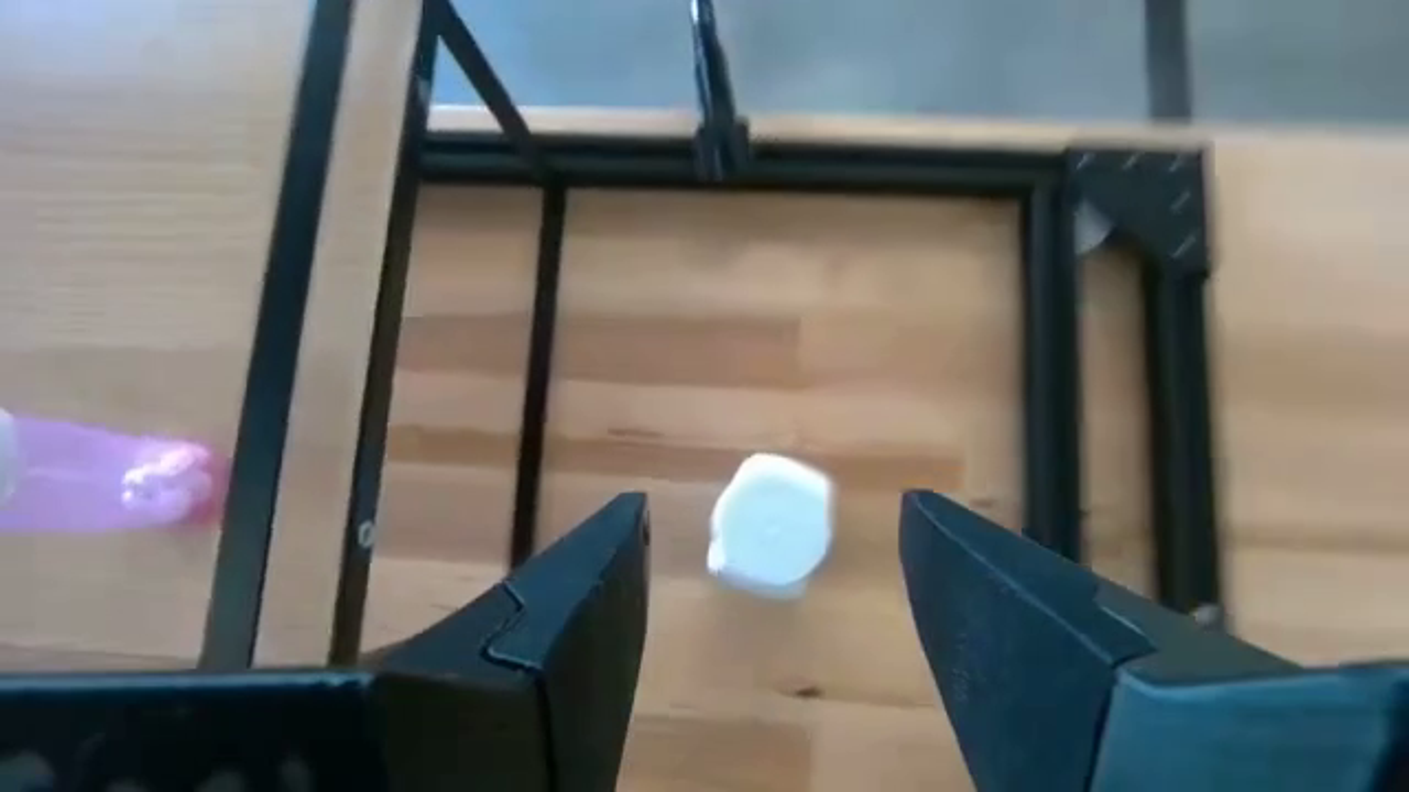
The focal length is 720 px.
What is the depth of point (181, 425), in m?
0.192
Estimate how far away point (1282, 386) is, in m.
0.322
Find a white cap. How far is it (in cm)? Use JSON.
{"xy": [771, 520], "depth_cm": 24.1}
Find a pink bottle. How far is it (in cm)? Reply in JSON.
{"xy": [95, 480], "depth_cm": 18.9}
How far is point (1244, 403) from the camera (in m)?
0.321
